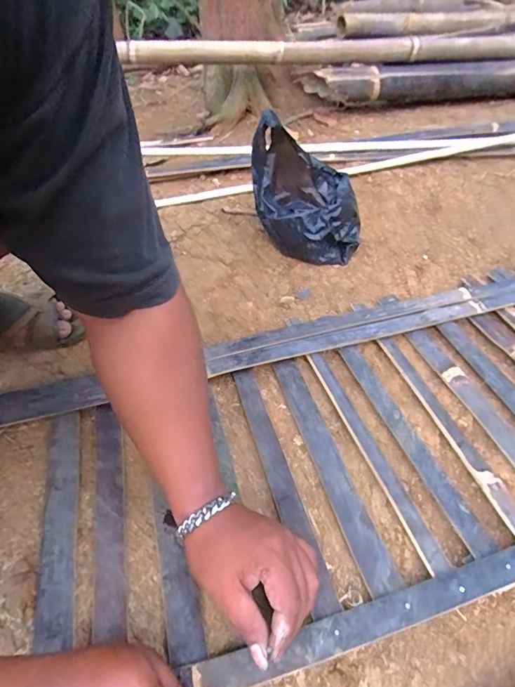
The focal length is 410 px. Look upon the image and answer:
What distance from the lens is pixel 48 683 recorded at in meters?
0.29

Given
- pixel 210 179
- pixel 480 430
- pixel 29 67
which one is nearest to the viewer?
pixel 29 67

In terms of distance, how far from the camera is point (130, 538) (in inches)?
17.08

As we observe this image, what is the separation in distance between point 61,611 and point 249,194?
0.78 m

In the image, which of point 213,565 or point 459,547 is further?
point 459,547

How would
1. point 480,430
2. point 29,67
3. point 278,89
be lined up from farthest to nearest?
point 278,89
point 480,430
point 29,67

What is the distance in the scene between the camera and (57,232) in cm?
25.6

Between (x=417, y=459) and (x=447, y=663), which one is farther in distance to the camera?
(x=417, y=459)

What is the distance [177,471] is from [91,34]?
0.31m

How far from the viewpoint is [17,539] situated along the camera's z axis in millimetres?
435

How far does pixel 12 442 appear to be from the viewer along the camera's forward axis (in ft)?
1.68

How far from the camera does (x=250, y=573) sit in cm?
32.7

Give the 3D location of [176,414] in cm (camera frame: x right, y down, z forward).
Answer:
(-7.1, 6.1, 35.7)

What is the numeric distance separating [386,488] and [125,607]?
286 mm

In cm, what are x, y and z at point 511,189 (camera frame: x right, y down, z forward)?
(55.7, -33.8, 90.1)

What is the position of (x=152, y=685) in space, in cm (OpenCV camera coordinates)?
(-7.8, 25.3, 30.4)

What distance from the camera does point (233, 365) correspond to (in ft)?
1.84

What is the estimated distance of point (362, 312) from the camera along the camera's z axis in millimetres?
632

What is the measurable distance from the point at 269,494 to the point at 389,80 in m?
1.15

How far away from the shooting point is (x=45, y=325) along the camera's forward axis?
59.7 centimetres

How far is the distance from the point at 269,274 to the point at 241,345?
20.0 cm

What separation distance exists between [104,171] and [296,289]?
1.565 ft

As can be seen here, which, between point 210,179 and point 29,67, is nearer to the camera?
point 29,67
